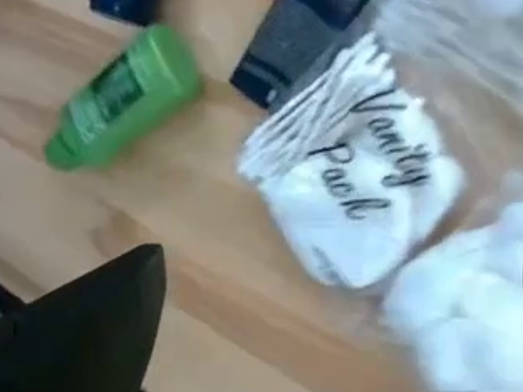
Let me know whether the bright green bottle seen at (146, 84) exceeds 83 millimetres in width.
No.

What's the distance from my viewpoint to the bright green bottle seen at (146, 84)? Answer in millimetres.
255 millimetres.

